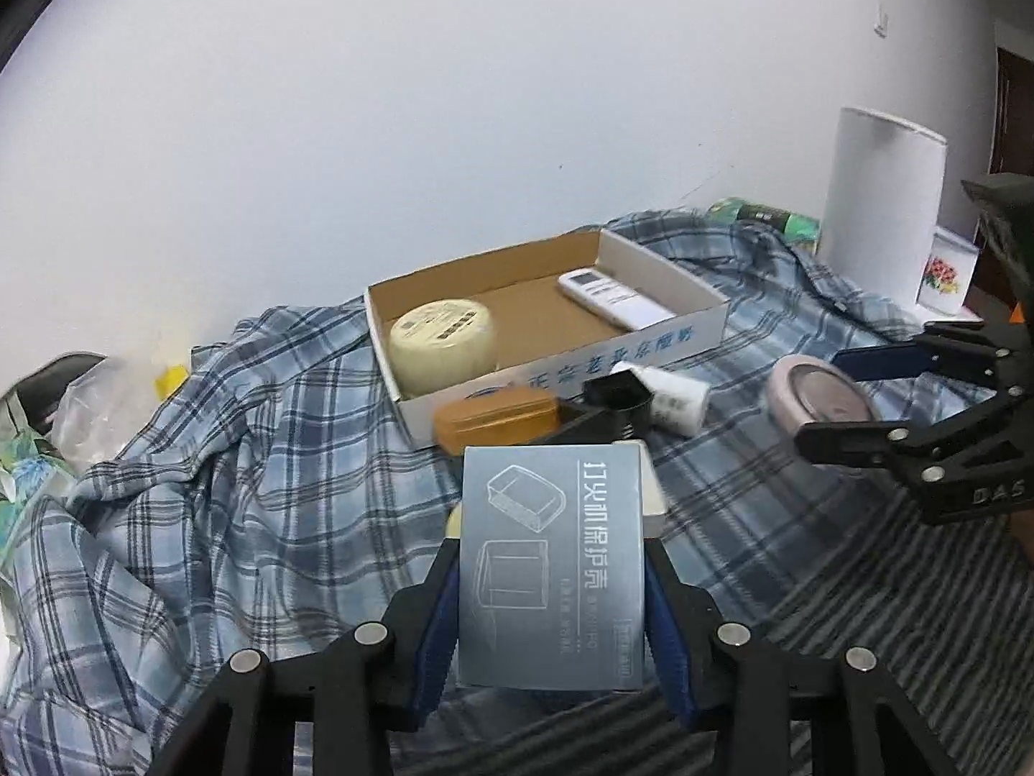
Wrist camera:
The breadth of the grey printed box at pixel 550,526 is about 0.043 m.
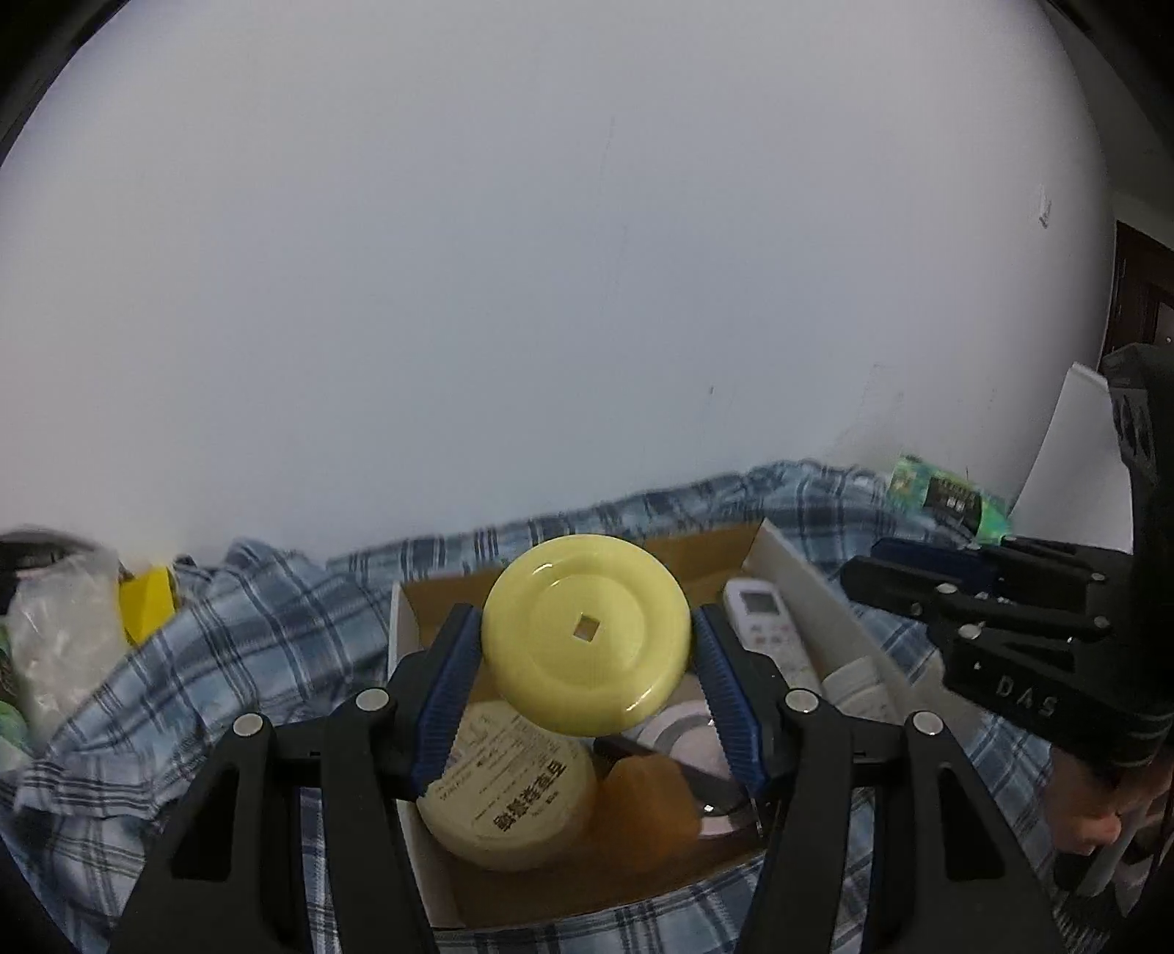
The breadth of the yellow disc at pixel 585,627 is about 0.053 m.
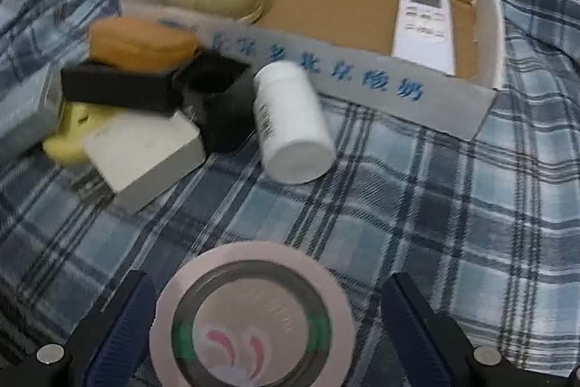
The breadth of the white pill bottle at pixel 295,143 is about 0.030 m.
